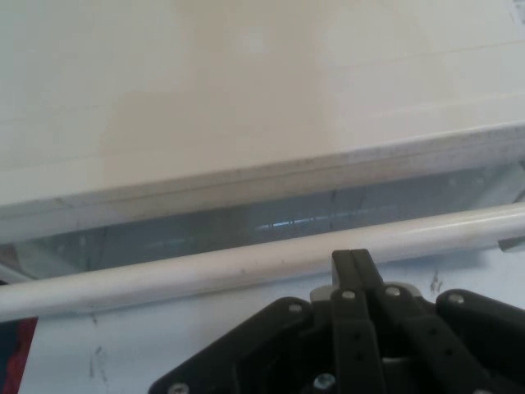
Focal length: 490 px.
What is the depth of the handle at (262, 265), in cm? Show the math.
Physical size ≈ 2.3 cm
Endpoints: (259, 244), (265, 283)
Size in pixels = √((265 - 259)² + (283 - 244)²) = 39 px
Depth = focal length × physical size / size in pixels = 490 × 2.3 / 39 = 28.9 cm
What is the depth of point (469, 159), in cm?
30.4
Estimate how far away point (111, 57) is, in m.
0.301
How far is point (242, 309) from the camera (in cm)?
55.2
